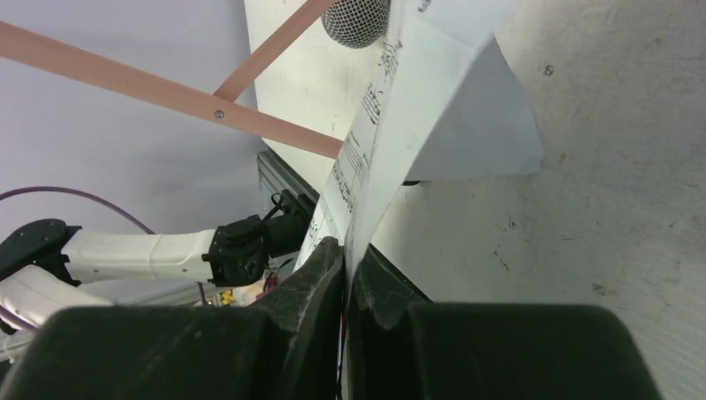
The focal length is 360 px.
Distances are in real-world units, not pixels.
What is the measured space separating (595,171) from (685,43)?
5.6cm

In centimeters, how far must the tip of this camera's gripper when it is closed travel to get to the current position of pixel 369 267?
4.5

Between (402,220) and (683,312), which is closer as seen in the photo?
(683,312)

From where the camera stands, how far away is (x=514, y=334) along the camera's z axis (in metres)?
0.032

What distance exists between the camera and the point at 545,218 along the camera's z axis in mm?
192

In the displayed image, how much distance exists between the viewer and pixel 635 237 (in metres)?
0.154

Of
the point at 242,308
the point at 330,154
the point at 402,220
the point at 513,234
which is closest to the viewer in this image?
the point at 242,308

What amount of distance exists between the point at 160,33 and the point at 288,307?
0.716 m

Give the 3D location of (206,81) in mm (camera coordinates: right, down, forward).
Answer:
(-279, -228, 696)

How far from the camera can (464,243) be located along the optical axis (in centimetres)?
25.4

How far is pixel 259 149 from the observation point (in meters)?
0.797

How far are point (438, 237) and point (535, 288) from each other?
0.086 metres

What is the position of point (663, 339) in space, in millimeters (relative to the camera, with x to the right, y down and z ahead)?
(134, 60, 152)

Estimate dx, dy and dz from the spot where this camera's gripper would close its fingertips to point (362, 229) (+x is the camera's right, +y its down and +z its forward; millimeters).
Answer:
(6, -10, -48)

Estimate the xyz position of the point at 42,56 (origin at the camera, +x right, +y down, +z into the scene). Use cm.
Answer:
(-12.7, -5.9, 14.7)

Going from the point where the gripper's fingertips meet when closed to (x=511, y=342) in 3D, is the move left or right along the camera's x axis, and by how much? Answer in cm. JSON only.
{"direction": "right", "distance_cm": 1.7}

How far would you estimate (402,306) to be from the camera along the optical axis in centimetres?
7.6

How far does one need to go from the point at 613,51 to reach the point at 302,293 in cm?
15.7

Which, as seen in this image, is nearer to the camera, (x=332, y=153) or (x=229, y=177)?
(x=332, y=153)

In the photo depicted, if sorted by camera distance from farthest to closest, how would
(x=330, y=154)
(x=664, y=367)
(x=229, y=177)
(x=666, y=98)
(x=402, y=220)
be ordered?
(x=229, y=177) > (x=402, y=220) > (x=330, y=154) > (x=664, y=367) > (x=666, y=98)

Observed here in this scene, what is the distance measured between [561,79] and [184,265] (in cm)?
48.0

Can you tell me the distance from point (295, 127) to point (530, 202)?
0.461 feet

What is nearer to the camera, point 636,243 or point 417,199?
point 636,243

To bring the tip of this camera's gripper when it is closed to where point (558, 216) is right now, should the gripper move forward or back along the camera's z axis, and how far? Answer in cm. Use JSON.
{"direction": "forward", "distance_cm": 3.6}

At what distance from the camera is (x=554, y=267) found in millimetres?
193

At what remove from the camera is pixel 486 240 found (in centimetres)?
23.4

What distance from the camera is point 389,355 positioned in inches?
1.88
